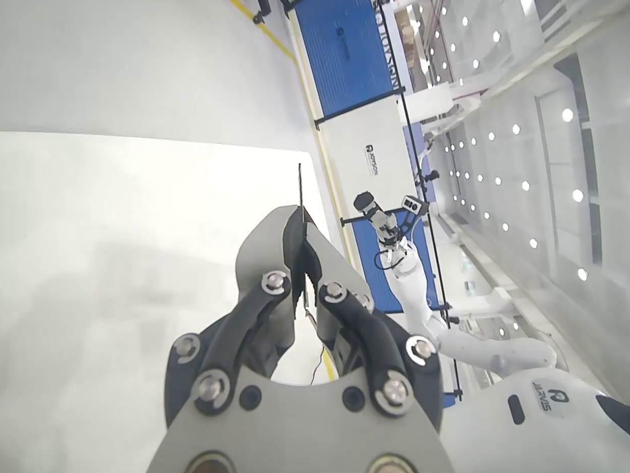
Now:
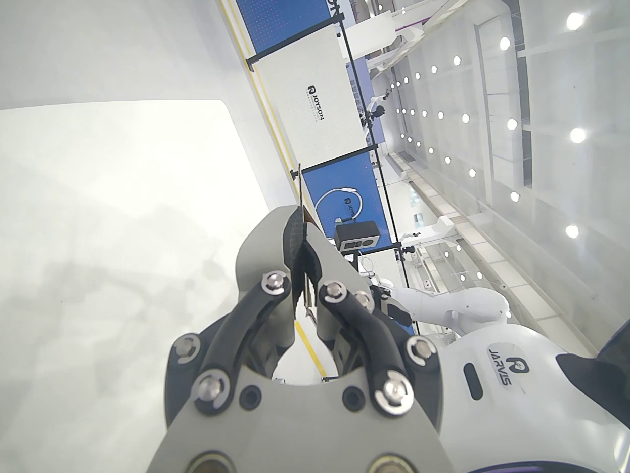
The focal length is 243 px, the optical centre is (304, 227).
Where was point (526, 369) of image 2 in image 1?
[566, 400]
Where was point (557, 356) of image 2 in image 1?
[597, 396]
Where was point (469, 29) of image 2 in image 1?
[529, 100]
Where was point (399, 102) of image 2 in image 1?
[453, 165]
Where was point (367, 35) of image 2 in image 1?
[424, 103]
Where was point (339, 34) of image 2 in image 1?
[397, 101]
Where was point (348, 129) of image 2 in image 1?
[400, 185]
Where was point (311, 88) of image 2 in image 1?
[369, 147]
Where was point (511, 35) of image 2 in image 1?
[574, 107]
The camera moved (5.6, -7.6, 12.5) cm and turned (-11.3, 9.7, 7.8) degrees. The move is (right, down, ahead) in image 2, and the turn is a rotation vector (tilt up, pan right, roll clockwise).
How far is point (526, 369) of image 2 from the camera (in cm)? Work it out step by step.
Same point in image 1: (566, 400)
Lens distortion: too large to triangulate
Depth by eye ≈ 37.1 cm
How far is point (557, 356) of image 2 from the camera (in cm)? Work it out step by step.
Same point in image 1: (597, 396)
Lens distortion: too large to triangulate
Depth by eye ≈ 39.0 cm
